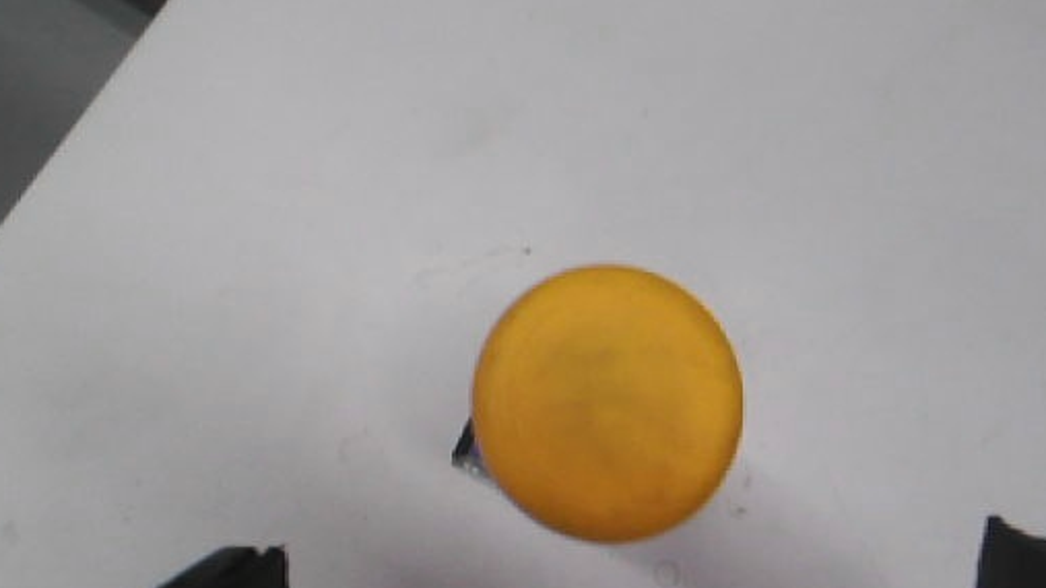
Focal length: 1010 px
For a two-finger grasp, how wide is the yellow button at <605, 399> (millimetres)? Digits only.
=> 37
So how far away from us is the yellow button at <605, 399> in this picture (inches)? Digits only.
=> 5.4
